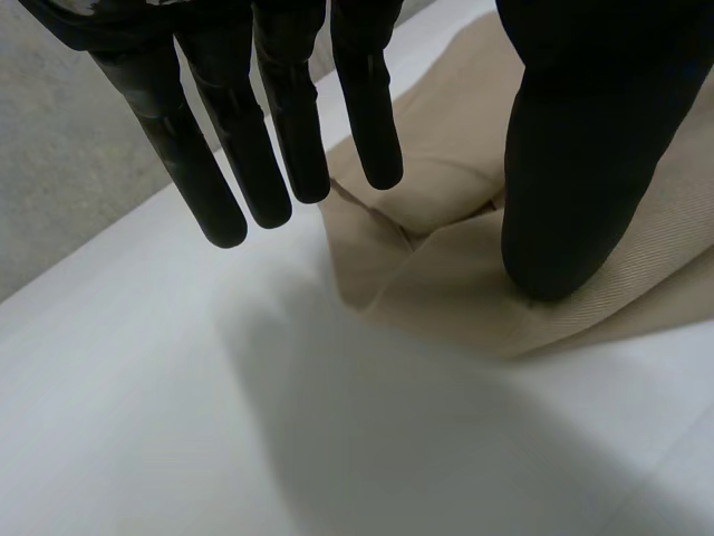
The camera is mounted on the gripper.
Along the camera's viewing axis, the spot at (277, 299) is 219 millimetres out.
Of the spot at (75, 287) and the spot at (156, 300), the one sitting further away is the spot at (75, 287).
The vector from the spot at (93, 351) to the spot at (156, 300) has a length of 46 millimetres.
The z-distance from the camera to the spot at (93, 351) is 260 millimetres.
